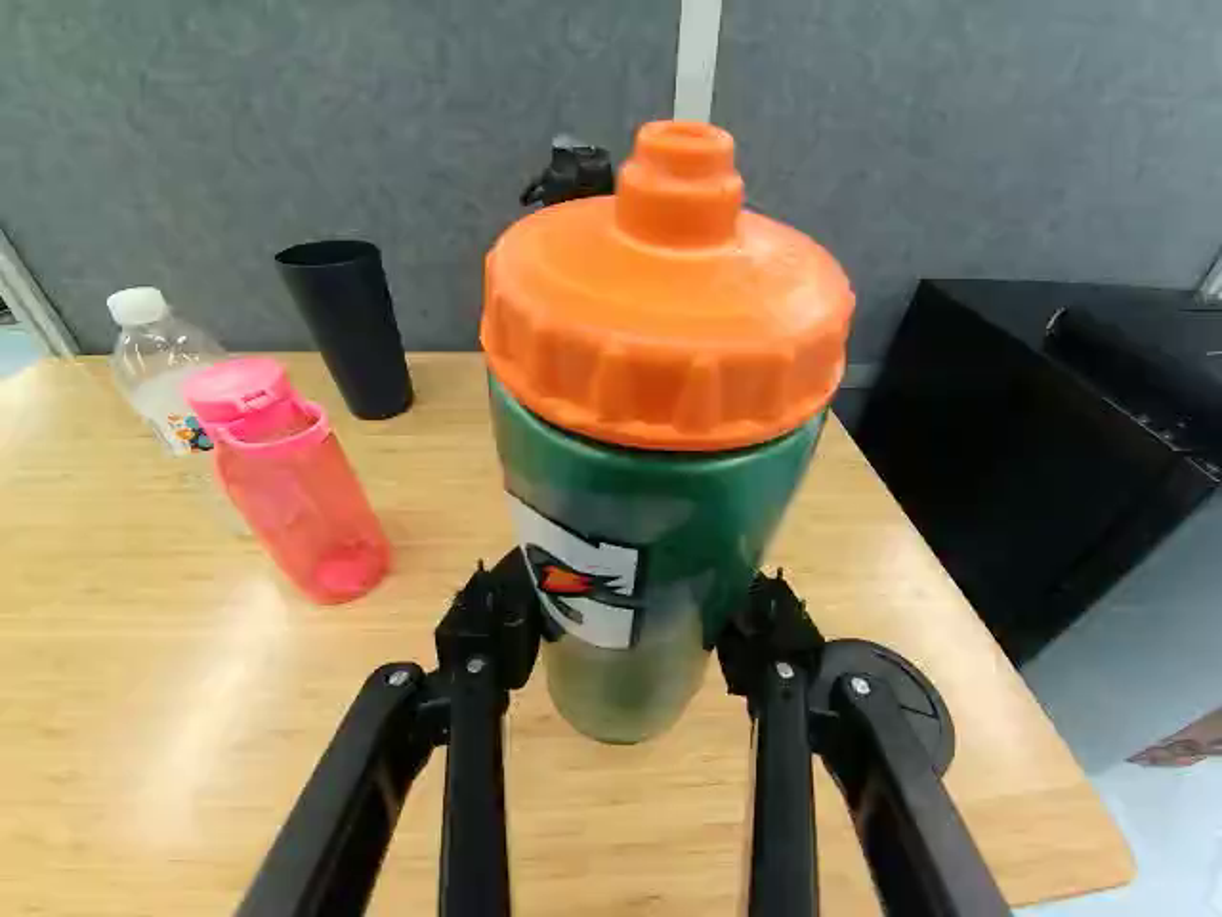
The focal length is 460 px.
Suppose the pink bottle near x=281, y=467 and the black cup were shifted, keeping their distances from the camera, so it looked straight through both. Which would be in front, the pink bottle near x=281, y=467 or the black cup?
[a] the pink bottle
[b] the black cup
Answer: a
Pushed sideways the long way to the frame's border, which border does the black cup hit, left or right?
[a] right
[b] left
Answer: a
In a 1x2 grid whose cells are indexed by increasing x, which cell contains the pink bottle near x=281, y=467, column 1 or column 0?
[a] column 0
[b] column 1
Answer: a
